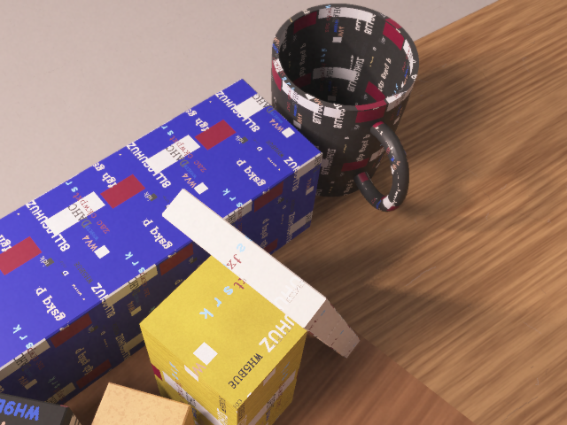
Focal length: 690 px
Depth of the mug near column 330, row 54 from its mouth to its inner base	3.8 in
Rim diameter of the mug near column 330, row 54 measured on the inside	3.2 in
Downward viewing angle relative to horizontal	58°
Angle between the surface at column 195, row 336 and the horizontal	0°
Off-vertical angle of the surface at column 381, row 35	1°
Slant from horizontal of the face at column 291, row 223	90°
